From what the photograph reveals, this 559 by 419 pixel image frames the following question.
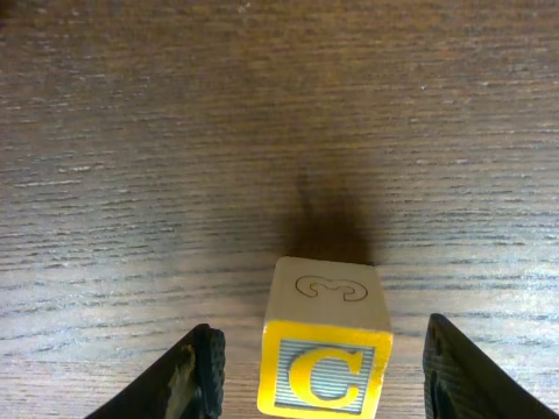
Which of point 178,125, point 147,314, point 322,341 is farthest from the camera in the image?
point 147,314

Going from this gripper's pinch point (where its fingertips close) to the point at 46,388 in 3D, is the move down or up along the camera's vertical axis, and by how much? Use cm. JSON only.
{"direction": "down", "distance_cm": 3.2}

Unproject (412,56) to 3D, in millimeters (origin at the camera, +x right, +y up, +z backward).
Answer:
(34, 38, -92)

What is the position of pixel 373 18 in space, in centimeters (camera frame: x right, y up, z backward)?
(2.3, 4.7, -9.0)

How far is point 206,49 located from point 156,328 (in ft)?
0.29

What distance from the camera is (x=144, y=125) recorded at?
10.7 cm

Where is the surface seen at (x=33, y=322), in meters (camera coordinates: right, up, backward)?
(-0.084, -0.039, -0.135)

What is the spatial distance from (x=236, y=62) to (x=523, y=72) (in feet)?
0.24

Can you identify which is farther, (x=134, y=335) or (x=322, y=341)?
(x=134, y=335)

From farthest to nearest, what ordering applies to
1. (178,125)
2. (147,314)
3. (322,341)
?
(147,314) > (178,125) > (322,341)

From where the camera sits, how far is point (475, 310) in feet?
0.37

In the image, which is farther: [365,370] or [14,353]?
[14,353]

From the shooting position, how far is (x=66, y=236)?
0.12 m

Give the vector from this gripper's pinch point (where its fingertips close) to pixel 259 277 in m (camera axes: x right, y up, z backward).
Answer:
(-0.013, 0.013, -0.024)

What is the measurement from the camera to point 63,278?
5.01 inches

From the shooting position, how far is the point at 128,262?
12.2cm

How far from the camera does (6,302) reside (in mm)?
133

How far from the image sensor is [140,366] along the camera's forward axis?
0.14 meters

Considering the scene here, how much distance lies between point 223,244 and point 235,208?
1.3 centimetres

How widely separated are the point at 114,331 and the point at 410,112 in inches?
4.64

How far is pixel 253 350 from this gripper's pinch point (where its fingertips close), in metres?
0.04

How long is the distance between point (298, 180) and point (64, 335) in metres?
0.10

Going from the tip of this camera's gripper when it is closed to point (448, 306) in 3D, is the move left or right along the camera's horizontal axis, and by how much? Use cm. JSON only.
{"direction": "right", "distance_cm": 4.6}

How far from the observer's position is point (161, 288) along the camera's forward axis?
124mm

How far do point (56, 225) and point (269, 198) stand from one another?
0.07 meters

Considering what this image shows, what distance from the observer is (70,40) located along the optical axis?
0.333 ft
